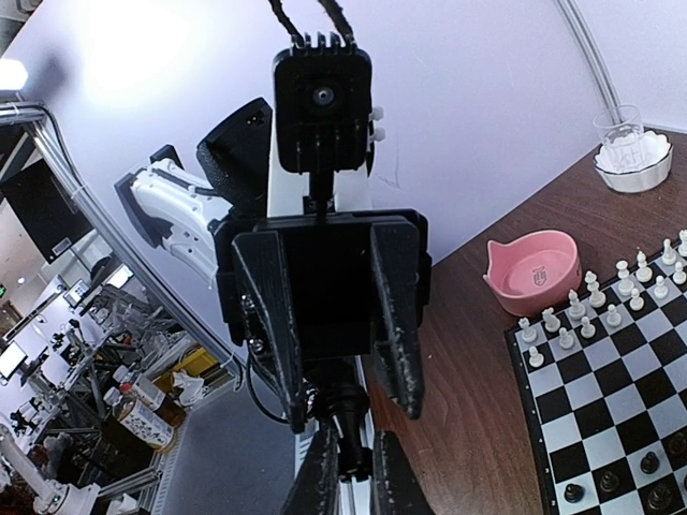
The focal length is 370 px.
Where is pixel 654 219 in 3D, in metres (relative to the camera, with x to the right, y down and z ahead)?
(0.414, -0.048, 0.372)

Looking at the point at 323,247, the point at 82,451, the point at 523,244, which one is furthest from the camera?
the point at 82,451

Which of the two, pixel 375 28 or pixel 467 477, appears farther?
pixel 375 28

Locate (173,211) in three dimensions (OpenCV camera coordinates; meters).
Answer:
(-0.184, -0.045, 0.350)

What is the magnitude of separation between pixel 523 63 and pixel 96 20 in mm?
820

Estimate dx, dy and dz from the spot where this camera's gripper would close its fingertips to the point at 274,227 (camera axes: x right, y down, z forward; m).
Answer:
(-0.032, -0.065, 0.055)

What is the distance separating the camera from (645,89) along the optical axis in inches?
19.45

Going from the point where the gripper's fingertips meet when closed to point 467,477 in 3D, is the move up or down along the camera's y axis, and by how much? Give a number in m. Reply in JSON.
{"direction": "down", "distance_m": 0.163}

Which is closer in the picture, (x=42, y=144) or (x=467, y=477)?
(x=467, y=477)

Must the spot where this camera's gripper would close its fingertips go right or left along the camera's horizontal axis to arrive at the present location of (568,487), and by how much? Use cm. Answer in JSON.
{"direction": "right", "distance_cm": 17.2}

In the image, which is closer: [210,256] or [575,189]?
[210,256]

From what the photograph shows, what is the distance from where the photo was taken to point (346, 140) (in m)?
0.134

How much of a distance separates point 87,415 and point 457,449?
10.346ft

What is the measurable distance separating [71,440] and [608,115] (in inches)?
118.41

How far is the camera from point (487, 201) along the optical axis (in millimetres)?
678

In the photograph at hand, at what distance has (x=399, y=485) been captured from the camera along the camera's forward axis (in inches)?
2.53

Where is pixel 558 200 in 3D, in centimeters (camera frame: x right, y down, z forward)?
(36.1, -9.4, 55.2)

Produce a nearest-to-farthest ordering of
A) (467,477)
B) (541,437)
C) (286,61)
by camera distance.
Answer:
1. (286,61)
2. (541,437)
3. (467,477)

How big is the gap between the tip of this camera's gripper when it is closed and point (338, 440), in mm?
12

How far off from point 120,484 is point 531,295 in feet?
2.980

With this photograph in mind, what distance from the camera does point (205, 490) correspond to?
0.488 metres

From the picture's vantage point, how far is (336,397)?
0.335 feet

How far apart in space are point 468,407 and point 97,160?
0.729 metres

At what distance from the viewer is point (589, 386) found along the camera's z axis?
27.2cm

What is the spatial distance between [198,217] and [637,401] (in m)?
0.430

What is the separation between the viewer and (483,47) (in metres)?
0.571

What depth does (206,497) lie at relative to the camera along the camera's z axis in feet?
1.550
